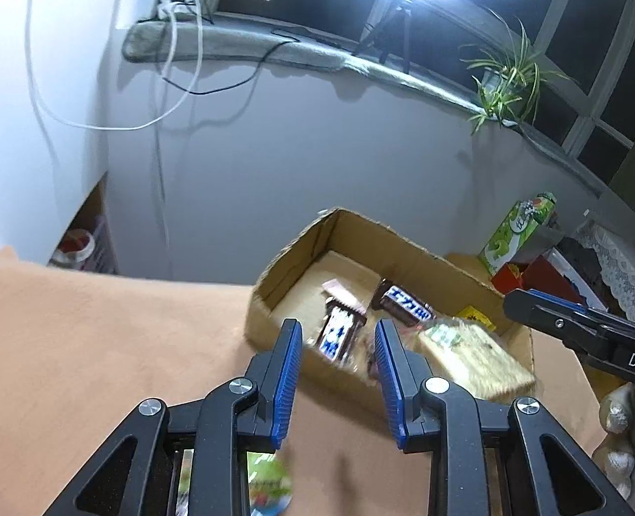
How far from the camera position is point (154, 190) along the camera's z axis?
614 mm

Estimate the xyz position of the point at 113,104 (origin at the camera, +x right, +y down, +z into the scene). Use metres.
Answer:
(-0.419, -0.301, 0.456)

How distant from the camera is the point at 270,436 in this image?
0.222ft

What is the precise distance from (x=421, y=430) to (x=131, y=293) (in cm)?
26.9

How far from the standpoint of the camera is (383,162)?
0.649 m

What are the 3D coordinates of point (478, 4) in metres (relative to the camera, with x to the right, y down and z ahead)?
(0.710, -1.160, 0.883)

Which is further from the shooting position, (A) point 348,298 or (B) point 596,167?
(B) point 596,167

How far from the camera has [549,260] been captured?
715mm

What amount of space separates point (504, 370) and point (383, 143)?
0.532 m

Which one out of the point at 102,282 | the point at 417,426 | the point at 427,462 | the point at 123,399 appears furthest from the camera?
the point at 102,282

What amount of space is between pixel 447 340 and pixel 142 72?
2.111 ft

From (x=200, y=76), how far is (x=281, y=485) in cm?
60.4

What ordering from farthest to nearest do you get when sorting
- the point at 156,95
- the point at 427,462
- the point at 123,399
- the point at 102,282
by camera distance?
the point at 156,95 > the point at 102,282 > the point at 427,462 > the point at 123,399

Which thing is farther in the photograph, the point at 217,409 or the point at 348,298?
the point at 348,298

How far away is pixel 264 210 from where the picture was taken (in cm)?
69.6

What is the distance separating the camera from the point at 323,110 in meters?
0.551

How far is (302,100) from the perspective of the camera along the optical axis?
53.1 centimetres

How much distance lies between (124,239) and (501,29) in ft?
5.803

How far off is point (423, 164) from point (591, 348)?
2.081ft

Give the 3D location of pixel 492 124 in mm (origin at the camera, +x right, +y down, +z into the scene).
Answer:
(416, -320, 596)

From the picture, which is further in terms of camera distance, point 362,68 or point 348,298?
point 362,68

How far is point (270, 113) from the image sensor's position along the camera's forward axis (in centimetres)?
54.1

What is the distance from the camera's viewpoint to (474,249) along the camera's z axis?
917 millimetres
